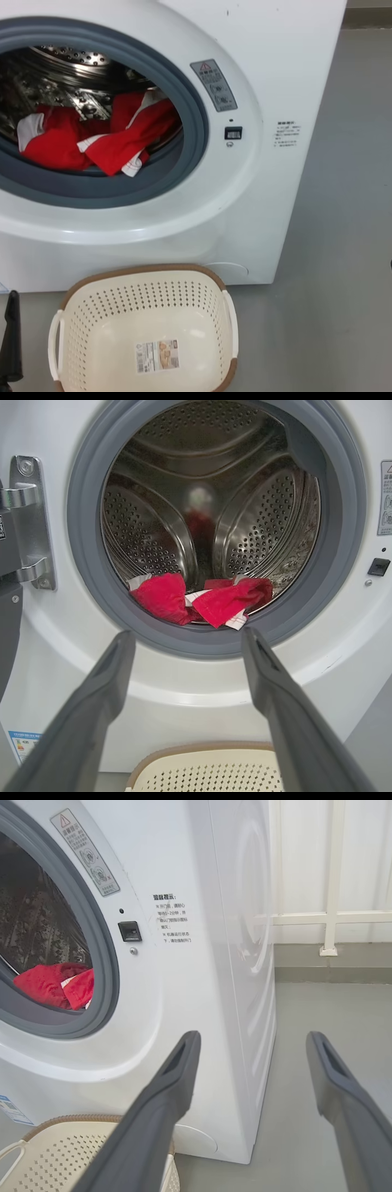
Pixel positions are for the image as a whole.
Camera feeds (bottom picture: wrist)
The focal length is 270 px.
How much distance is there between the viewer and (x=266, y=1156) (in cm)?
48.5

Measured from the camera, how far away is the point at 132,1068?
39.8 cm

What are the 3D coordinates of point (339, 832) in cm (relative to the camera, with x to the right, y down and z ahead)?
(44.3, -51.7, 75.9)

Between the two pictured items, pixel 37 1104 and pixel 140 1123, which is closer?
pixel 140 1123

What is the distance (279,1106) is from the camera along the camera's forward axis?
566 mm

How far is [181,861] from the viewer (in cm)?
22.1

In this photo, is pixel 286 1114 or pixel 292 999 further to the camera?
pixel 292 999

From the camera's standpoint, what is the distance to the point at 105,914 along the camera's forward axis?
30.0cm

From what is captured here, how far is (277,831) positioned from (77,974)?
779 millimetres

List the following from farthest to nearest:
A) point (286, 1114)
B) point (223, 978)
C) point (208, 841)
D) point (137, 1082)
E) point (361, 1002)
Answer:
1. point (361, 1002)
2. point (286, 1114)
3. point (137, 1082)
4. point (223, 978)
5. point (208, 841)

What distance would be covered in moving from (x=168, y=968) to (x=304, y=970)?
806 millimetres

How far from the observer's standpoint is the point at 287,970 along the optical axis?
0.98 m

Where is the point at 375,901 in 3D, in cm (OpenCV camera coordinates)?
(65.1, -34.8, 87.1)

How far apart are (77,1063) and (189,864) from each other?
0.38 m

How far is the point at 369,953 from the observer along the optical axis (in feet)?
3.12

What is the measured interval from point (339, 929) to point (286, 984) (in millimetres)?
333

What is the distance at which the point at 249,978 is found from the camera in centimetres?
40.2
